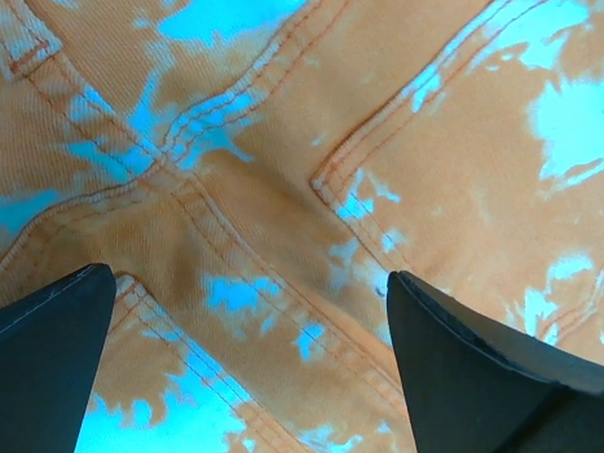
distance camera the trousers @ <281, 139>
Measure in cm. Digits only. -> 13.8
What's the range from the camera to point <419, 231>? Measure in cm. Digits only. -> 16.9
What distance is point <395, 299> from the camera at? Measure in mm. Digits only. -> 142
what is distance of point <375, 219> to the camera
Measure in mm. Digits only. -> 161
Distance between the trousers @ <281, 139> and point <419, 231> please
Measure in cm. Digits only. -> 5.9
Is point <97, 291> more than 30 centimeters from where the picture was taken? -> no
